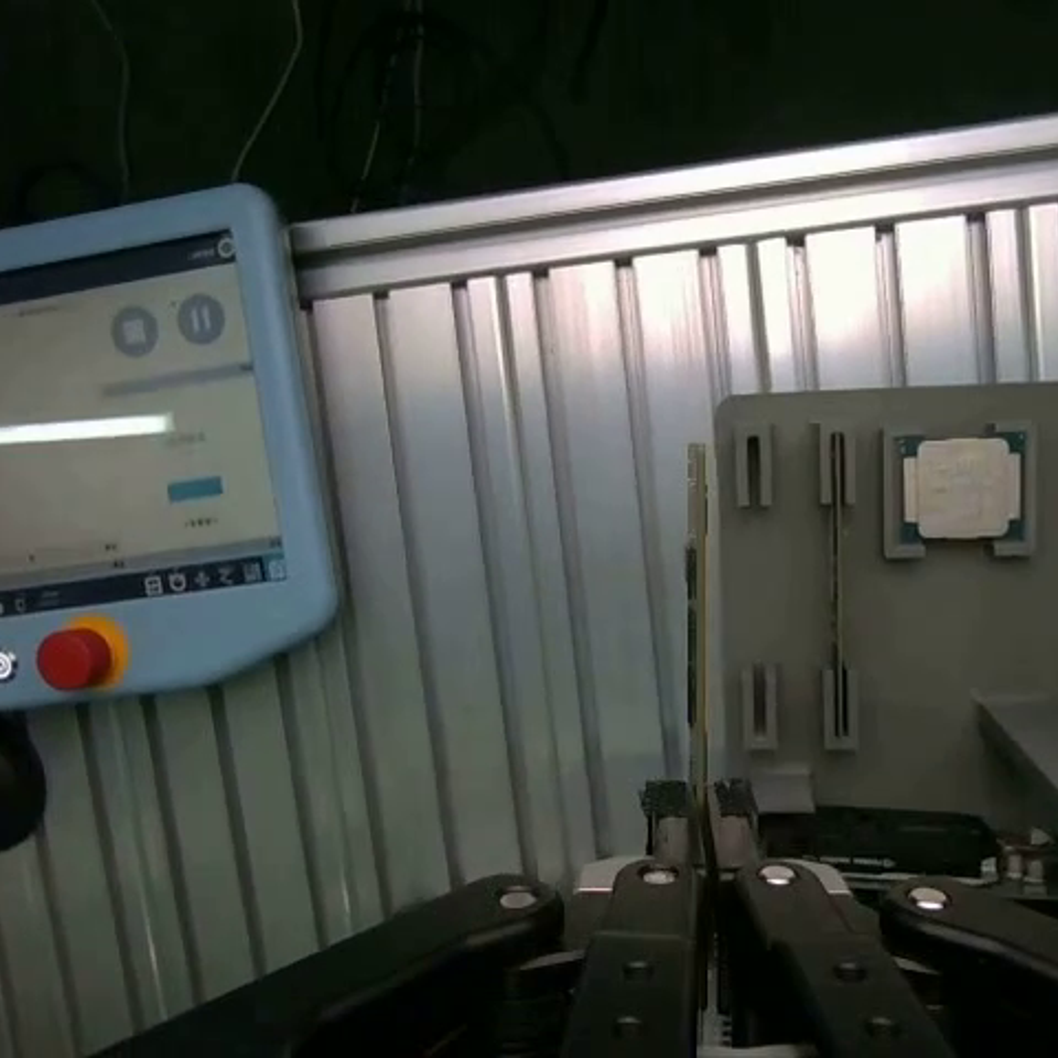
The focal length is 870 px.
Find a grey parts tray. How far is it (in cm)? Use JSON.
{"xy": [860, 666], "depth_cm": 40.1}
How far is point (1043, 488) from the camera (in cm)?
38.2
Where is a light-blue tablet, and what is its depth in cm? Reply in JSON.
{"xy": [137, 541], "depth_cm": 41.1}
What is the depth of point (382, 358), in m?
0.425
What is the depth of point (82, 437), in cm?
41.2
